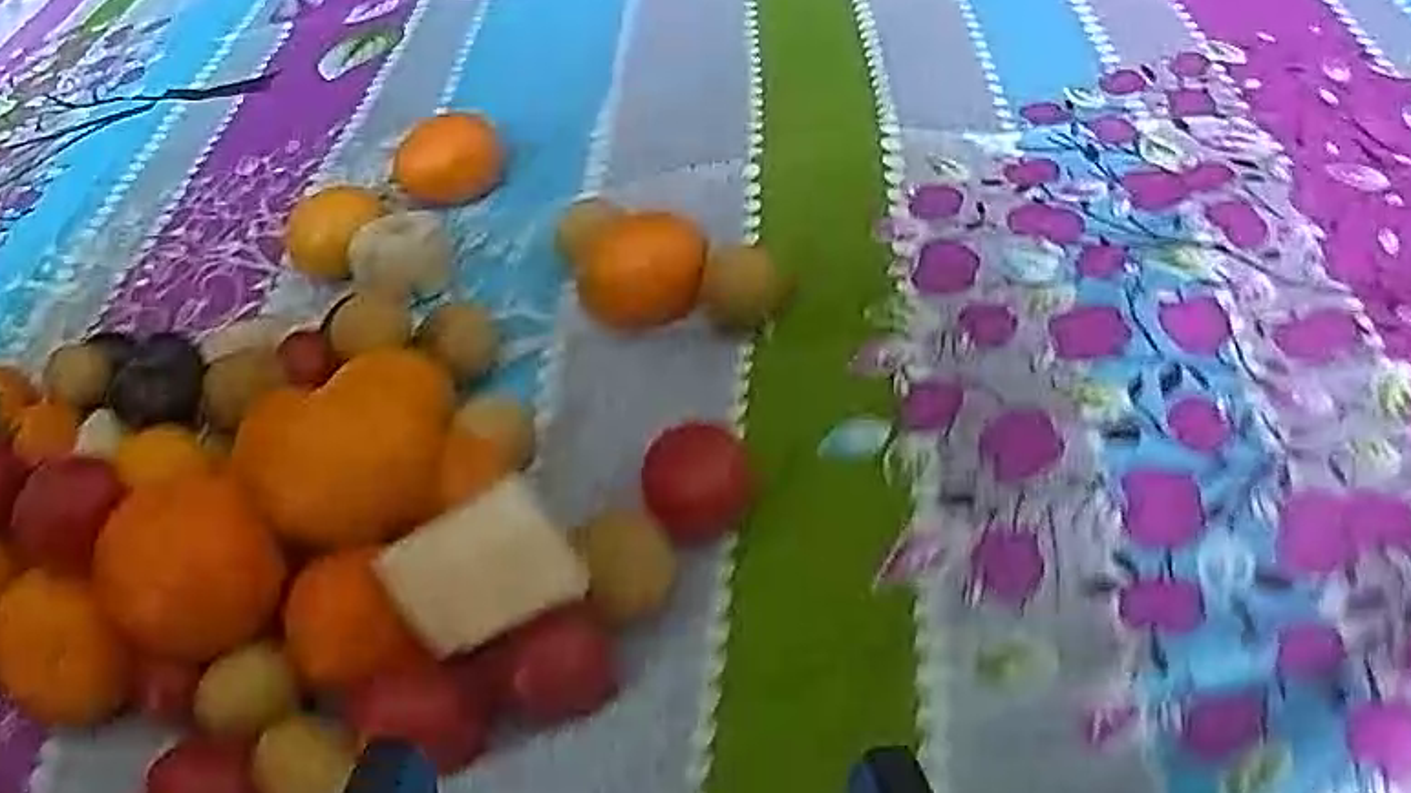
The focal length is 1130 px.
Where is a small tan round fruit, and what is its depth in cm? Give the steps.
Position in the image: (625, 550)
Edge pixels: (602, 514), (652, 613)
Size in the image = sqrt((652 - 602)**2 + (613 - 514)**2) = 111 px
Actual size ~ 2.5 cm
Distance from the camera = focal length * actual size / size in the image = 1130 * 2.5 / 111 = 25.5 cm
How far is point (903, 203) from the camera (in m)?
0.34
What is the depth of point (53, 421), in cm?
30.7
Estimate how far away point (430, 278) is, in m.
0.36
